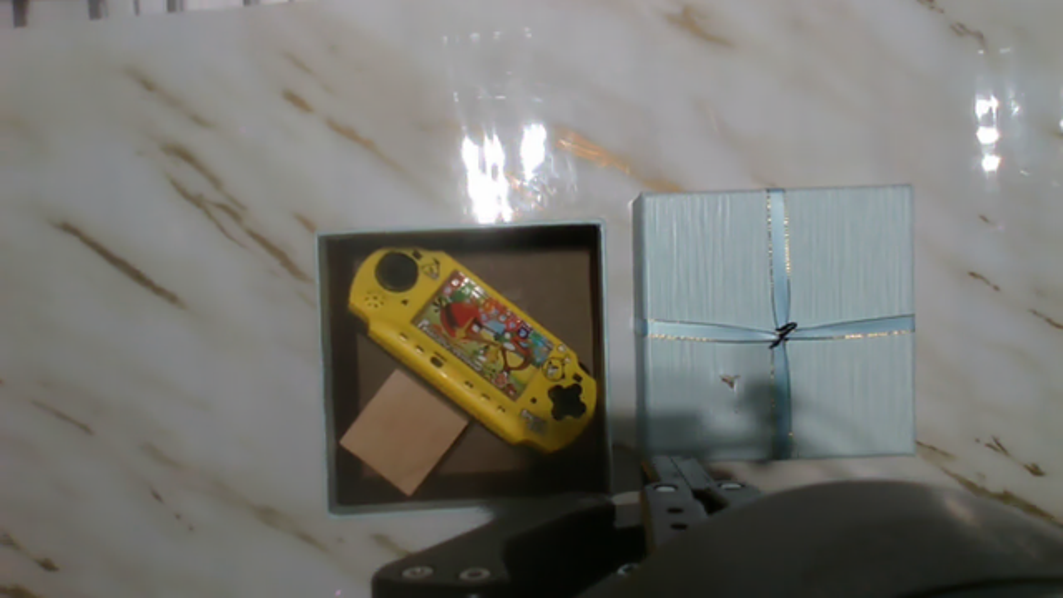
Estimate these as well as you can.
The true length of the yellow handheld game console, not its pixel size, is 15.0 cm.
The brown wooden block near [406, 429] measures 4.6 cm across.
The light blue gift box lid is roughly 15.3 cm across.
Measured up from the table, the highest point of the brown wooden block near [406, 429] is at 5.0 cm.
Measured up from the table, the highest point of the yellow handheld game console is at 5.0 cm.
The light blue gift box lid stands 3.3 cm high.
